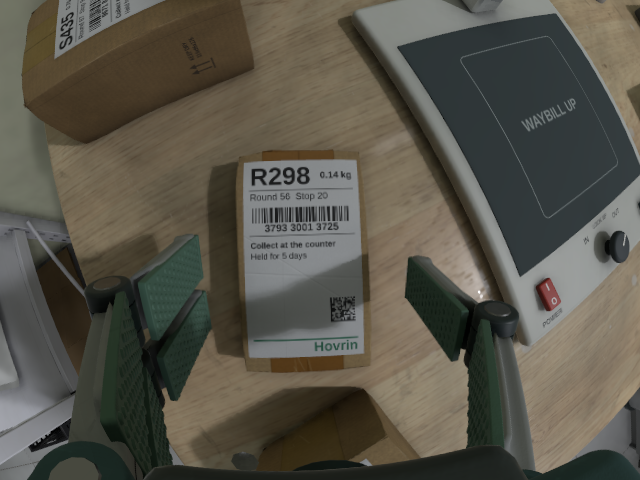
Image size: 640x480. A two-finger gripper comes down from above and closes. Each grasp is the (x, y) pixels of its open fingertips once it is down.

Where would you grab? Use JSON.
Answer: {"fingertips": [[609, 221], [611, 273]]}

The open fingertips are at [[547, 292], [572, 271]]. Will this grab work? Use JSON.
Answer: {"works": false, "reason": "finger_hits_object"}

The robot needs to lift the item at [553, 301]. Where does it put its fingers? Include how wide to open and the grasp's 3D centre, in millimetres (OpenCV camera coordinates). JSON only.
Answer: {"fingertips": [[531, 306], [559, 282]], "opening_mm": 38, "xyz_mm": [194, 47, 237]}

